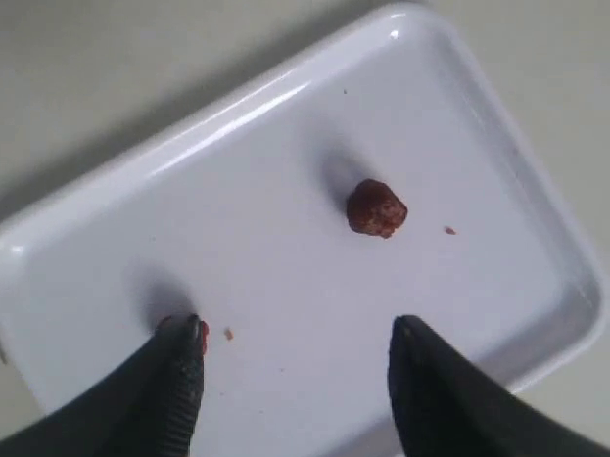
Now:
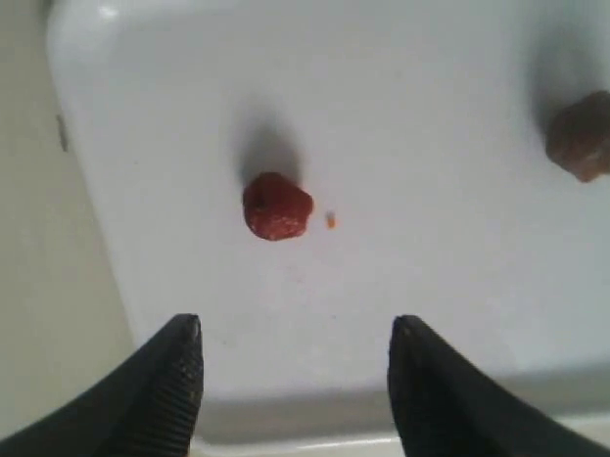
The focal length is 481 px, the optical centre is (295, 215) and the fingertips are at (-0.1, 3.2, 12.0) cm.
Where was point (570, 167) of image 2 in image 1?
[367, 232]
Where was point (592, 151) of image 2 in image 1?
[370, 217]
